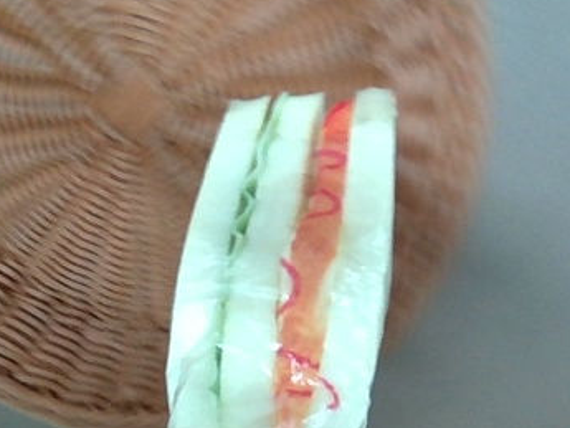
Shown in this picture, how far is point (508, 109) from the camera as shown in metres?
0.287

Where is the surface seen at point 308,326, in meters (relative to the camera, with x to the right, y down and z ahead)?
(0.005, 0.024, 0.136)

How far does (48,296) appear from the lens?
327 millimetres

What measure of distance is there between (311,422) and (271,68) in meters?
0.191

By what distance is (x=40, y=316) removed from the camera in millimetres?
321

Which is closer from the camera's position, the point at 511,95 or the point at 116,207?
the point at 511,95

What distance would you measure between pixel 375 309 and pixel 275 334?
0.023m

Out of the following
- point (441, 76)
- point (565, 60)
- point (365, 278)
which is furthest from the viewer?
point (565, 60)

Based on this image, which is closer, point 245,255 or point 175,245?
point 245,255

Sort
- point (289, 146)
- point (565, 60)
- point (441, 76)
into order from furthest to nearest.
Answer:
point (565, 60), point (441, 76), point (289, 146)

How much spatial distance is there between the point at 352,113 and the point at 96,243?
0.191 metres

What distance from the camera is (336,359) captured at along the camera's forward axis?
0.437 feet

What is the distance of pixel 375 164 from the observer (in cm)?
15.8

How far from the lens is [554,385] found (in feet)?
1.018

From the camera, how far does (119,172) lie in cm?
31.0

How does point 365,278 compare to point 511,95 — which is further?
point 511,95

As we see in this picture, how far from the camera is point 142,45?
29.5 cm

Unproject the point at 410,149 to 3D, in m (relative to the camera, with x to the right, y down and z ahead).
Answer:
(0.051, -0.026, 0.262)

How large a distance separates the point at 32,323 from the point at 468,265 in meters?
0.216

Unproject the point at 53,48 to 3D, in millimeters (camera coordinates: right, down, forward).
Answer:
(-105, -74, 303)

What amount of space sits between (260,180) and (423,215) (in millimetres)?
107

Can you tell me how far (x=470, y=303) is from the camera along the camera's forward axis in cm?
30.8

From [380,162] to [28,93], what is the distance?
0.212 m
